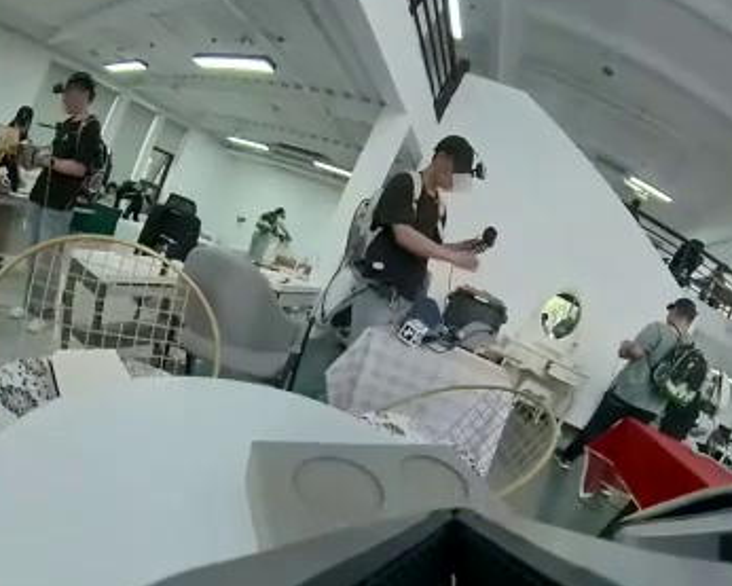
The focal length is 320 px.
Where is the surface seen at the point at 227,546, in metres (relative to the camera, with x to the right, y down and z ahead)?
(-0.120, 0.187, 0.201)

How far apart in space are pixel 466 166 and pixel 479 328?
1.62 m

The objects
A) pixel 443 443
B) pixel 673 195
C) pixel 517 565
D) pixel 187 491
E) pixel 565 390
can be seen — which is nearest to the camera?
pixel 517 565

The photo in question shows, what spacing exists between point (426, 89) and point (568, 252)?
2320 mm

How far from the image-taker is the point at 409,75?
267.6cm

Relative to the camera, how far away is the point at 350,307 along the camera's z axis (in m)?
1.58

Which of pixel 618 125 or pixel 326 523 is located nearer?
pixel 326 523

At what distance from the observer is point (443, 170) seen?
1.48 m

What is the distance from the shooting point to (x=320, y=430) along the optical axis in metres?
0.41

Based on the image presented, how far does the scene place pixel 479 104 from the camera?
3665 millimetres

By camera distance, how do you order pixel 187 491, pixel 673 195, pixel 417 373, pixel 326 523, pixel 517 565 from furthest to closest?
pixel 673 195, pixel 417 373, pixel 187 491, pixel 326 523, pixel 517 565

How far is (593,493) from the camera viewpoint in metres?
0.98

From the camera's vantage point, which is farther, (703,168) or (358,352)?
(703,168)

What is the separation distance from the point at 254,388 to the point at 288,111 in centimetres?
529.3

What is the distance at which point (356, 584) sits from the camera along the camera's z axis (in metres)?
0.05

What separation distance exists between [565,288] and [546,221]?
0.82 m

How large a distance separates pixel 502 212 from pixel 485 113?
52.36 inches

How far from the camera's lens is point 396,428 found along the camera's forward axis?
84.5 centimetres

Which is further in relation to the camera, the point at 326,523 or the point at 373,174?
the point at 373,174

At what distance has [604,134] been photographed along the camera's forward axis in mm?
5410

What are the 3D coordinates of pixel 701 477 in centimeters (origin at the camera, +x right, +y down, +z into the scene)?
(82.6, 43.9, 42.8)

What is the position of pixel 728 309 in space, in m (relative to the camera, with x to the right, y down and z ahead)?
(6.438, -0.057, 3.494)

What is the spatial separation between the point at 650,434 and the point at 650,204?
8232mm
